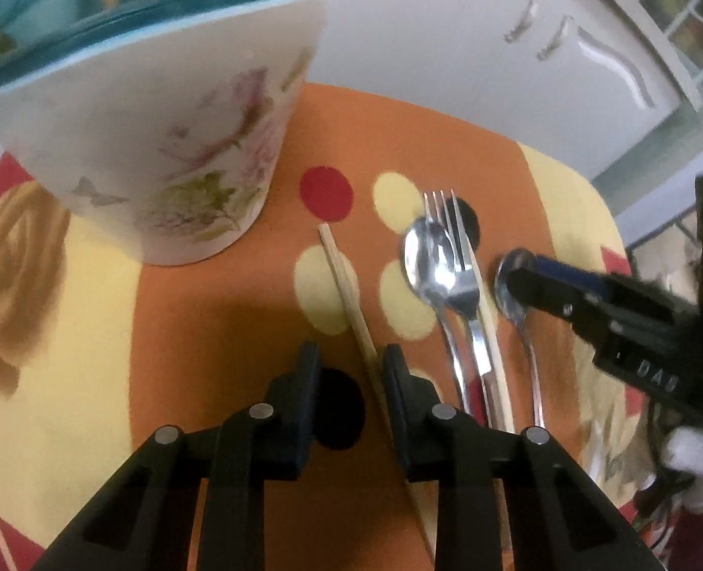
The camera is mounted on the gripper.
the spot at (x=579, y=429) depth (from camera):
15.5 centimeters
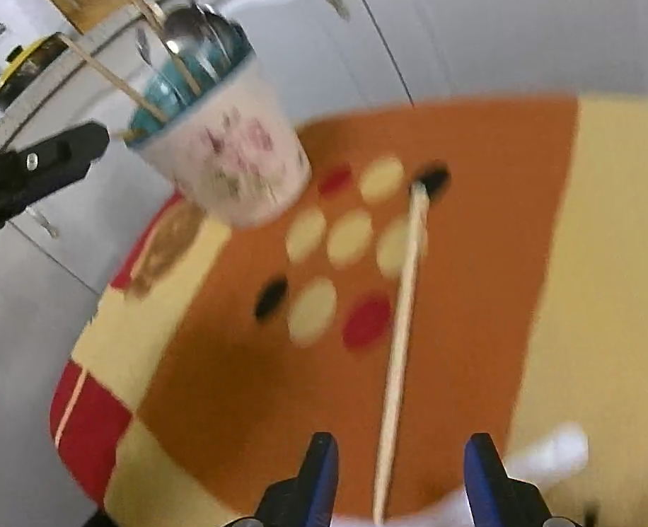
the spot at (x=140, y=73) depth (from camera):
77.5 centimeters
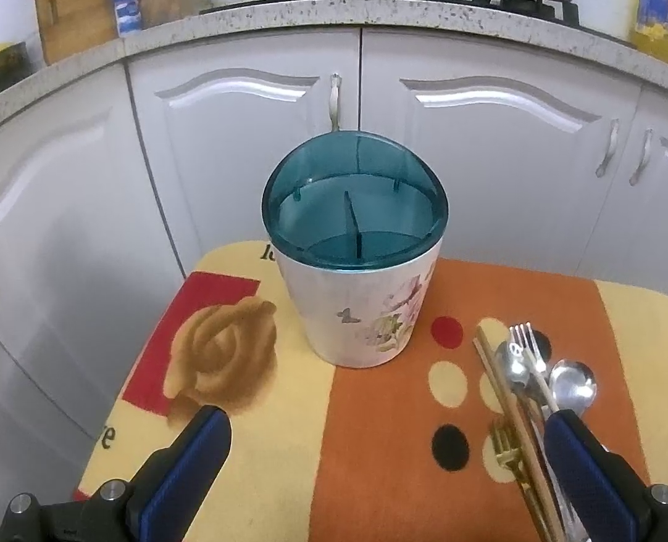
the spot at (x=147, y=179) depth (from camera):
74.1 centimeters
